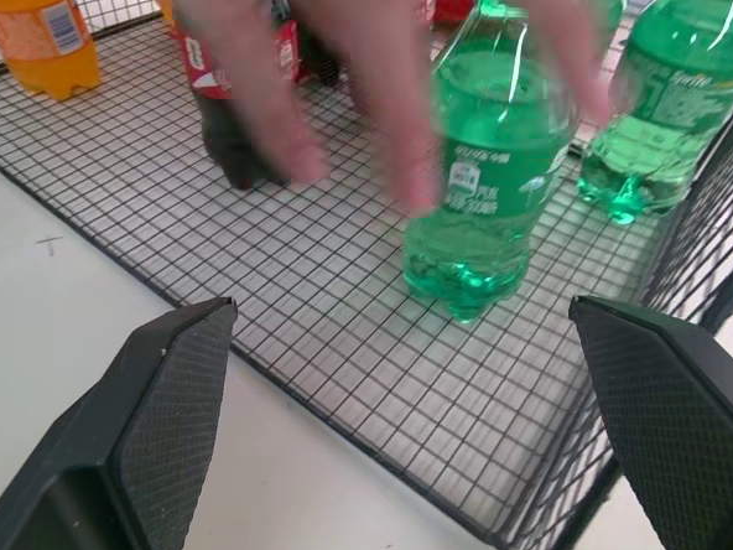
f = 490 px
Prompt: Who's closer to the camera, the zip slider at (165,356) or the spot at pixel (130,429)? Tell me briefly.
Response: I don't see any zip slider in this image.

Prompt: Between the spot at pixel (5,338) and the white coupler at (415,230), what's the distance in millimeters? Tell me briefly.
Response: I don't see the white coupler anywhere in the frame.

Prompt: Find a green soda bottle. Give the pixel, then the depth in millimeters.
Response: (485,165), 182 millimetres

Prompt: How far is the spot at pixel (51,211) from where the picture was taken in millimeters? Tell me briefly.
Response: Relative to the camera, the spot at pixel (51,211) sits at a depth of 300 millimetres.

